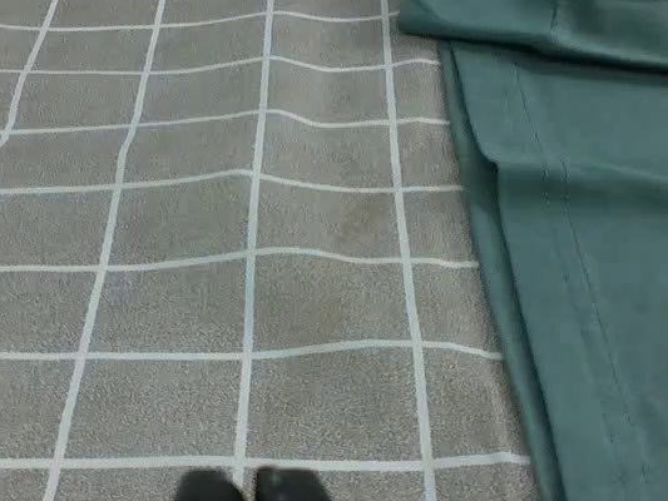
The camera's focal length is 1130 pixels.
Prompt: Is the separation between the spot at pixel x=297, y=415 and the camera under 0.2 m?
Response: No

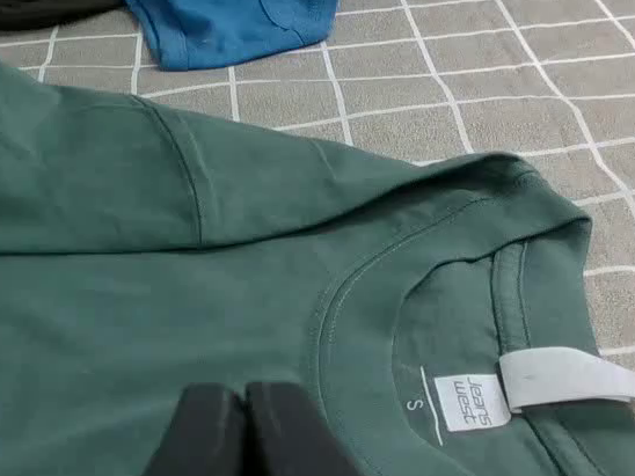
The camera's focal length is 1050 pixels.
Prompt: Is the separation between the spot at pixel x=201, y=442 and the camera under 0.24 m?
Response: Yes

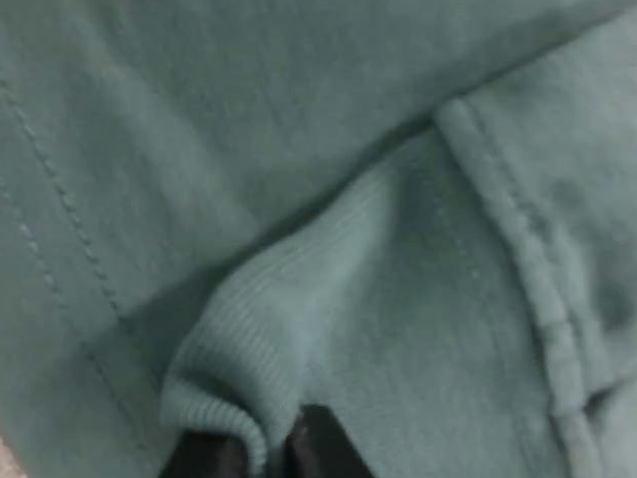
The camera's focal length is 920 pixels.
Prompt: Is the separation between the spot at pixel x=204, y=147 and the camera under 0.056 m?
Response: No

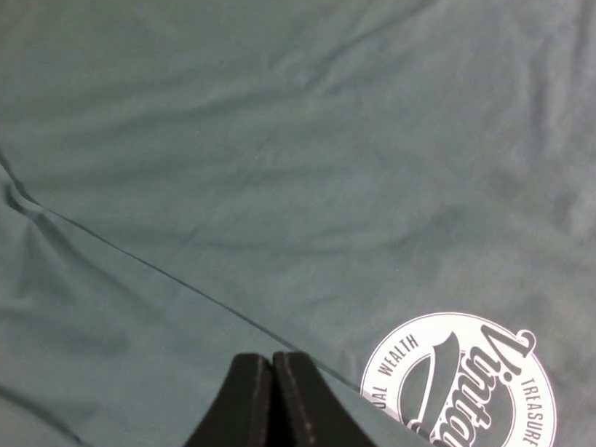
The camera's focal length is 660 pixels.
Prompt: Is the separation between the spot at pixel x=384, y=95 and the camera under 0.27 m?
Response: No

